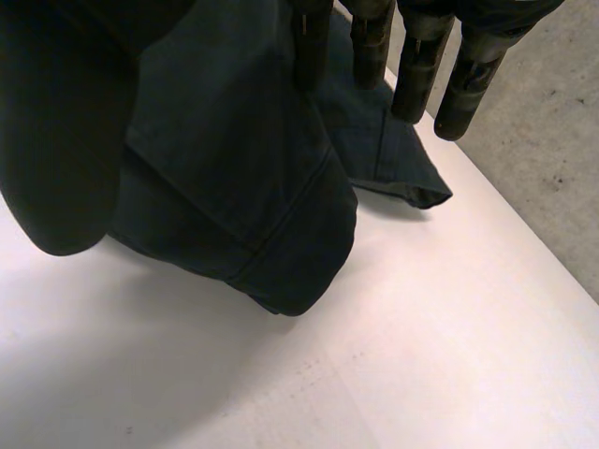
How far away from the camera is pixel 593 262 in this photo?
545 millimetres

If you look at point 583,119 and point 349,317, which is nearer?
point 349,317

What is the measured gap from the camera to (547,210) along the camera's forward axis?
22.73 inches

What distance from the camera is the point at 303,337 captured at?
0.643 ft

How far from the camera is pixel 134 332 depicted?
15.3cm

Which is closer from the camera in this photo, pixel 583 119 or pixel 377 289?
pixel 377 289

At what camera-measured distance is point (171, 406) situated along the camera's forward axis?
142 millimetres

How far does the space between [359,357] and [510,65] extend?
0.589m

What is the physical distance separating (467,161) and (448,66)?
0.177 meters

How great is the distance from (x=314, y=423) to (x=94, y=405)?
9.3 centimetres

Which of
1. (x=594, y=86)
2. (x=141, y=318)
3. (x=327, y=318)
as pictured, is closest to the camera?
(x=141, y=318)

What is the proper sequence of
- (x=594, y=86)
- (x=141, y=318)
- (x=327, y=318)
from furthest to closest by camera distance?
(x=594, y=86) → (x=327, y=318) → (x=141, y=318)

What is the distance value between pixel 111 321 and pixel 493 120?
2.137ft

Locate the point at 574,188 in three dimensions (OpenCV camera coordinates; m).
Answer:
(0.419, -0.050, 0.551)

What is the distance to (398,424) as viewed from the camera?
0.196 metres

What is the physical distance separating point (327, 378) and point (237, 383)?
50mm

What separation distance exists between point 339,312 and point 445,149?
46.5 centimetres

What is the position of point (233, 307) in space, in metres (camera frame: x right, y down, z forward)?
(-0.032, 0.043, 0.187)

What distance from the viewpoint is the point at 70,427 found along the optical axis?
123 millimetres

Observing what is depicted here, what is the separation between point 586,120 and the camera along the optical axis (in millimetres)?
532

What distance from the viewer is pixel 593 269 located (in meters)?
0.546

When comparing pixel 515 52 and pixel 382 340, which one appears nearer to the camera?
pixel 382 340

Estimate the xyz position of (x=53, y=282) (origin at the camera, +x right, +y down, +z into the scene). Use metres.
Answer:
(-0.100, 0.025, 0.150)
